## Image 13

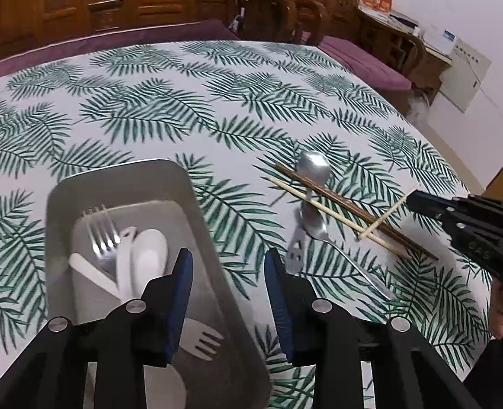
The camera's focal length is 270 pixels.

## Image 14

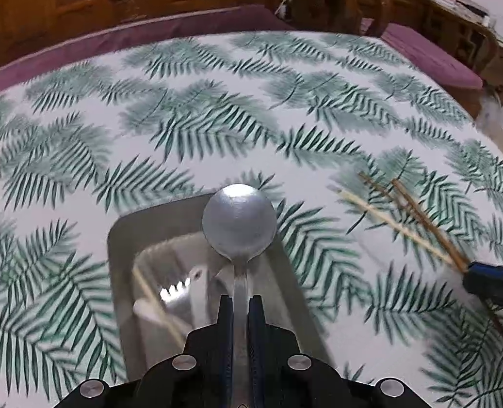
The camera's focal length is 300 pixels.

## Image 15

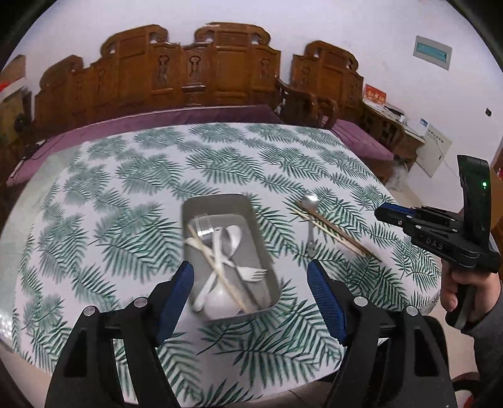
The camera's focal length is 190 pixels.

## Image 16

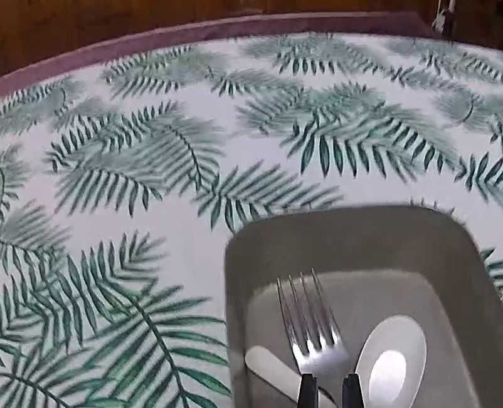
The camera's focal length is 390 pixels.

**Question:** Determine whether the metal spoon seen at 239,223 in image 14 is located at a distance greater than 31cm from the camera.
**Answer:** No.

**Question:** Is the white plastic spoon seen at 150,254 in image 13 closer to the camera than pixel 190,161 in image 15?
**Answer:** Yes.

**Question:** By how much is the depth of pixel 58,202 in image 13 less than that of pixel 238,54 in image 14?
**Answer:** 32.4cm.

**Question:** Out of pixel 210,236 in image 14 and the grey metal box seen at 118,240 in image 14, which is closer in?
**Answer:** Pixel 210,236 in image 14.

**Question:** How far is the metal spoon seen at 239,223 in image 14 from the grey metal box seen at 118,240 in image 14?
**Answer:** 11.0cm.

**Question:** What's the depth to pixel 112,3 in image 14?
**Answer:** 87.2cm.

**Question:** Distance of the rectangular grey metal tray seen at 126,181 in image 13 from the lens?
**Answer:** 21.8cm.

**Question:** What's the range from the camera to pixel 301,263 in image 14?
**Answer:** 25.5cm.

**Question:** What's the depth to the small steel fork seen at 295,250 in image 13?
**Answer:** 24.6cm.

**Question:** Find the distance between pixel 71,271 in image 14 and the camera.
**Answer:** 23.3cm.

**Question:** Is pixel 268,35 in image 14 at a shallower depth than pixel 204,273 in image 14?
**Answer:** No.

